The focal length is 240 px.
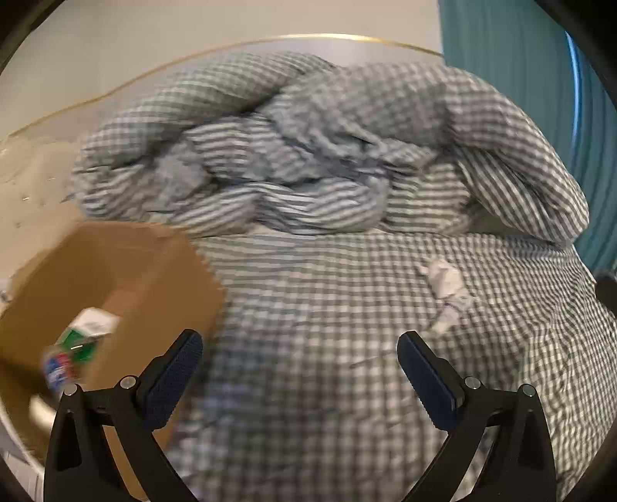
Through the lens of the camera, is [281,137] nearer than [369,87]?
No

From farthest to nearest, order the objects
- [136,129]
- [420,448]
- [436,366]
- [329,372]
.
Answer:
1. [136,129]
2. [329,372]
3. [420,448]
4. [436,366]

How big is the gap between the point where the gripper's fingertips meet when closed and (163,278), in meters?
0.14

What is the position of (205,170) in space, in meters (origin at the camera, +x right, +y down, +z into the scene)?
(-0.193, -0.192, 0.430)

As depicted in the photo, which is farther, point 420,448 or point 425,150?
point 425,150

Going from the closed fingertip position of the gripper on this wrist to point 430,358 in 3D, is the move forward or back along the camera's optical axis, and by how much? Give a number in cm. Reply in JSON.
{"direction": "back", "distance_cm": 5.0}

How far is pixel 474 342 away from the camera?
0.25 meters

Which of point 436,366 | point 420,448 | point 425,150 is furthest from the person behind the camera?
point 425,150

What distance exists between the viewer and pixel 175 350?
8.4cm

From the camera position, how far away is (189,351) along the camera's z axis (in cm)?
9.0

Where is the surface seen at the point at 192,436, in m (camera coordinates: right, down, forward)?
(-0.117, 0.186, 0.188)

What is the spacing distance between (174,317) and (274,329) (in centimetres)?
13.5

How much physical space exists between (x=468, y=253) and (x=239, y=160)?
0.48 m

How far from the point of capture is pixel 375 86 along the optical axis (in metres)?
0.29

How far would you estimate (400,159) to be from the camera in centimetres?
35.2

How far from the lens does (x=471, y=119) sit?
0.848 ft

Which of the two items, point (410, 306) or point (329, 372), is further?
point (410, 306)

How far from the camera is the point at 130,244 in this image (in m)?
0.27

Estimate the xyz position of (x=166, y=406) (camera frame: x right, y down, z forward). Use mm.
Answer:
(-49, 52, 66)

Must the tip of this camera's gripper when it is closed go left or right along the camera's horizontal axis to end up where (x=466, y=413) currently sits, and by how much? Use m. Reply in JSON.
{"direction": "right", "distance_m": 0.052}

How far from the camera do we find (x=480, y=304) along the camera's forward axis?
0.972ft

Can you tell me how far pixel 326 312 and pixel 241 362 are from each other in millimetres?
131

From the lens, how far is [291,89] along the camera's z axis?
37.9 centimetres

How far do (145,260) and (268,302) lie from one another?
0.615ft

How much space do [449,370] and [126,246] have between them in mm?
366

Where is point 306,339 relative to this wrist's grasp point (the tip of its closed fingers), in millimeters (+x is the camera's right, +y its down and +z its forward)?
(8, 58, 155)

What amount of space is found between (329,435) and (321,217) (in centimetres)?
35.3
